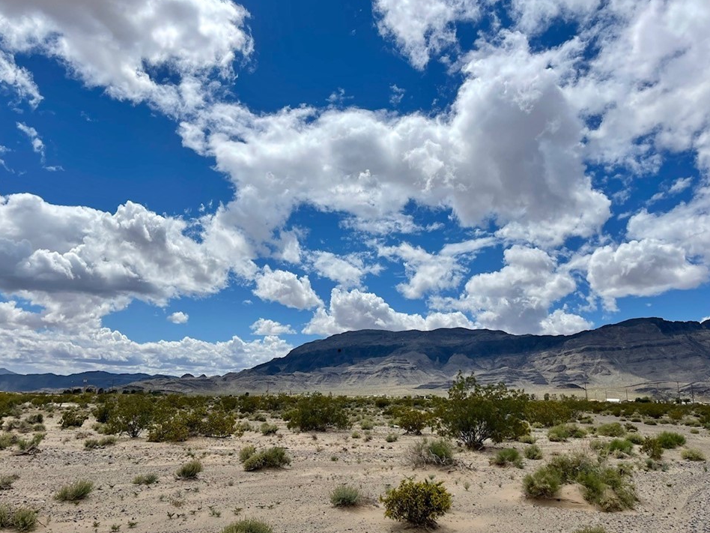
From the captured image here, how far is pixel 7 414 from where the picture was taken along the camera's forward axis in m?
33.6

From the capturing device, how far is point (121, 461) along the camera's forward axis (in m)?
19.5

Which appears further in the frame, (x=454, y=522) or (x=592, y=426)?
(x=592, y=426)

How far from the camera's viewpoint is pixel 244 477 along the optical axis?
17049mm

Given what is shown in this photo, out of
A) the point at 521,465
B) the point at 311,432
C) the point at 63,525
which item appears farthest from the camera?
the point at 311,432

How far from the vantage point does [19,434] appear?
26.6 meters

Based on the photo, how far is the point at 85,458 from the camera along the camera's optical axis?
19898mm

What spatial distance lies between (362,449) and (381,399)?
4006cm

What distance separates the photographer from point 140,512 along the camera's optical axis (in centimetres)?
1263

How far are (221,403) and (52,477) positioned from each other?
33118 mm

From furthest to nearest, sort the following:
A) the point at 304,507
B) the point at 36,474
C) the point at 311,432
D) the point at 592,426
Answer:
1. the point at 592,426
2. the point at 311,432
3. the point at 36,474
4. the point at 304,507

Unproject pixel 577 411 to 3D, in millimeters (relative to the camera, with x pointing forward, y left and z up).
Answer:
(53952, -24508, -16013)

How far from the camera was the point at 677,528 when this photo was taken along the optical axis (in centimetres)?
1247

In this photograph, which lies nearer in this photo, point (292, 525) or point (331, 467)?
point (292, 525)

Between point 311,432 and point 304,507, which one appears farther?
point 311,432

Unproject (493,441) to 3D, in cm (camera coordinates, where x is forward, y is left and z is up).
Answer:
(2491, -704, -895)

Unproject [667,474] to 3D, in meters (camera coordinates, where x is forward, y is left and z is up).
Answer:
(19.73, -12.54, -8.36)

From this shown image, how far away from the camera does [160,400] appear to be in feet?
155

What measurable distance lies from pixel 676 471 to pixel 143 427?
2662 centimetres

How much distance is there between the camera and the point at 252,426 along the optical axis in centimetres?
3440

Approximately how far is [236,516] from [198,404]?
34533mm

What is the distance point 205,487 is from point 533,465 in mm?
13375

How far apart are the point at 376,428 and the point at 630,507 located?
72.1 feet
